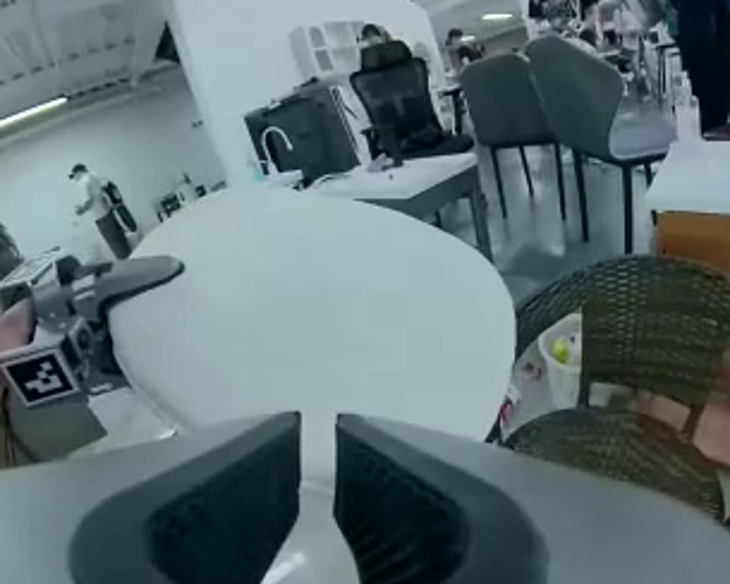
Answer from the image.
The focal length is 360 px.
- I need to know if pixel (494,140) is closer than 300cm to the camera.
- yes
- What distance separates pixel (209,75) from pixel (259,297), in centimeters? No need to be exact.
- 301cm
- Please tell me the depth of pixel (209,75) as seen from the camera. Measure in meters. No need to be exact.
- 2.46m
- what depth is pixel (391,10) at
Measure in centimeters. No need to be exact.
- 415cm
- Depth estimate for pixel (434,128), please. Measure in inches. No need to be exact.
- 80in
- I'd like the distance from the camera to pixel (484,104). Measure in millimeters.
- 1504mm
